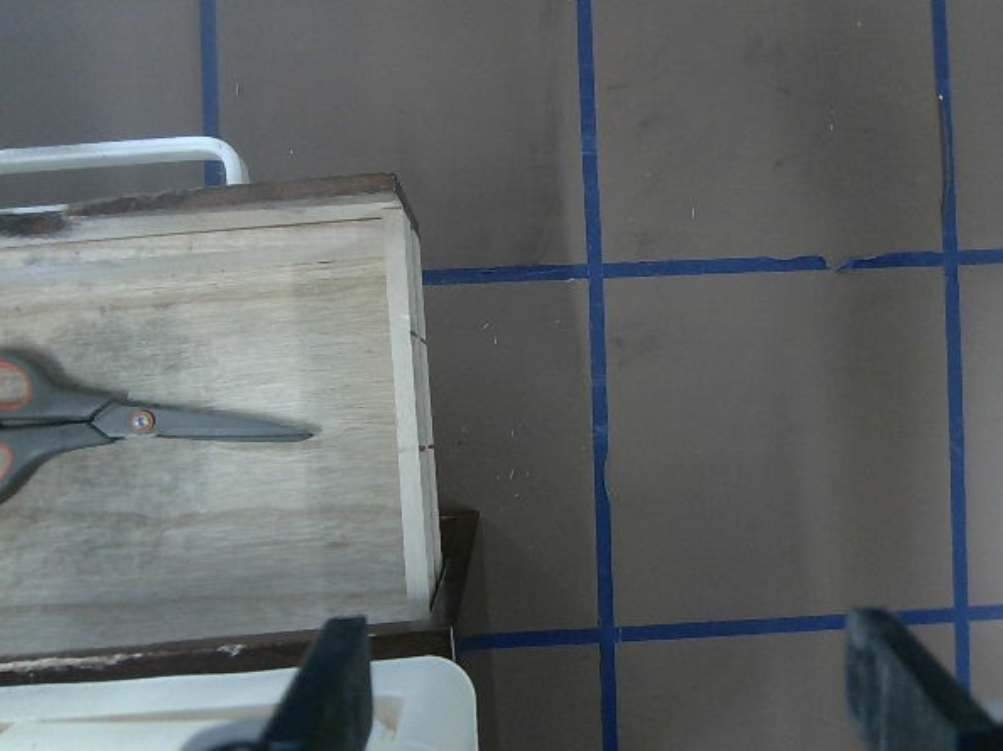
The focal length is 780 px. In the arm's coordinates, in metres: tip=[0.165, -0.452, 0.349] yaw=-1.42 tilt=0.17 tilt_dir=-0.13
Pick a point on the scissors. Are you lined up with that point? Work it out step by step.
Scissors: pixel (51, 417)
Going straight down, the gripper lands at: (542, 471)
Offset right in the image ~ -0.237 m
Offset up in the image ~ 0.043 m
Image right, in the arm's axes = (cos(yaw), sin(yaw)) = (cos(-1.42), sin(-1.42)) = (0.150, -0.989)
Image up, in the arm's axes = (-sin(yaw), cos(yaw)) = (0.989, 0.150)
Move = offset right * image right + offset up * image up = -0.237 * (0.150, -0.989) + 0.043 * (0.989, 0.150) = (0.007, 0.241) m
New position = tip + move = (0.165, -0.452) + (0.007, 0.241) = (0.172, -0.211) m
Length of the move = sqrt(0.007**2 + 0.241**2) = 0.241 m
Lined up (within 0.02 m)? 0.241 >= 0.02, so no
